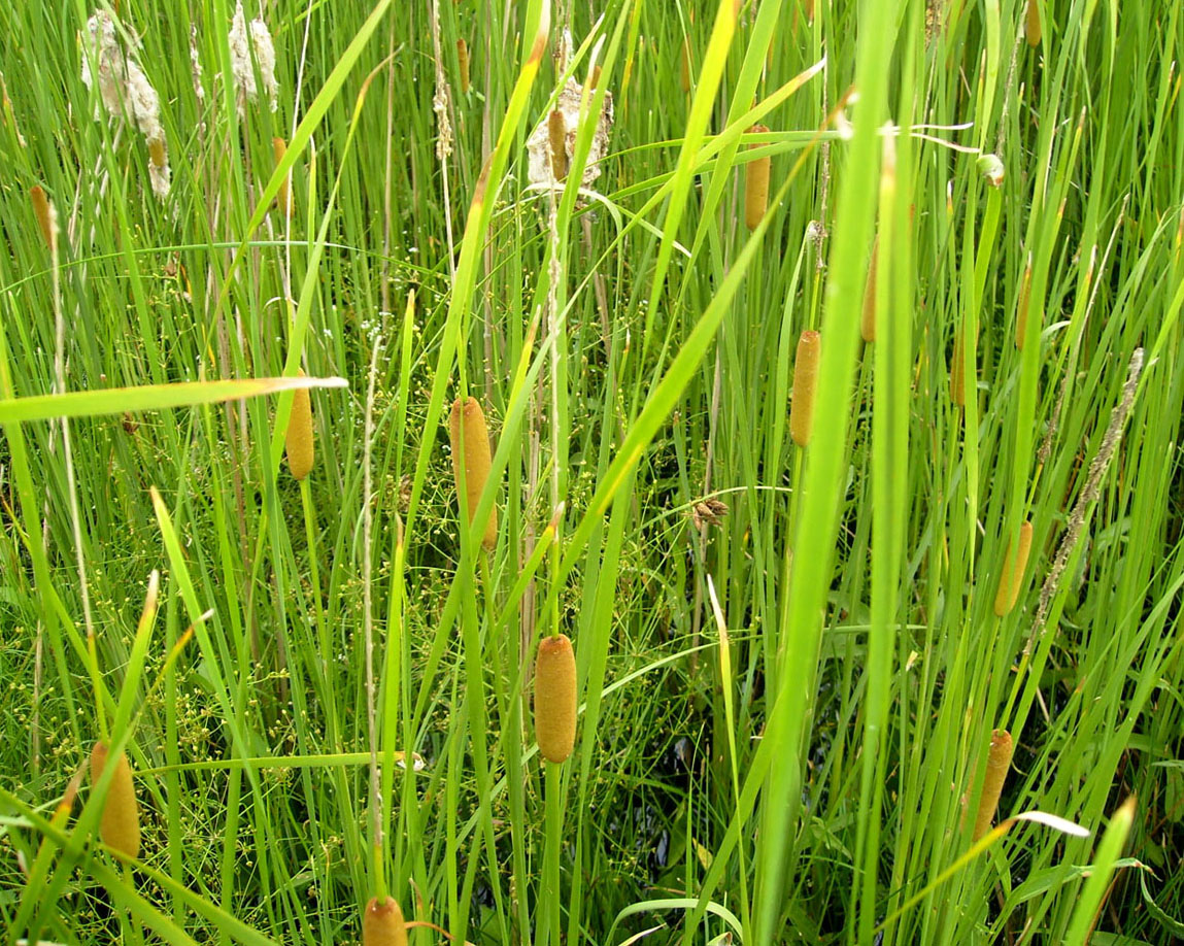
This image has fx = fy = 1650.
Tell me the width of the typha laxmannii specimen @ column 471, row 462 in the real world. Give it in centimeters. Answer: 2.2 cm
How much length does the typha laxmannii specimen @ column 471, row 462 have in centimeters? Answer: 8.5 cm
From this vantage point, how far off is the typha laxmannii specimen @ column 471, row 462 in centimeters? Answer: 93.9 cm
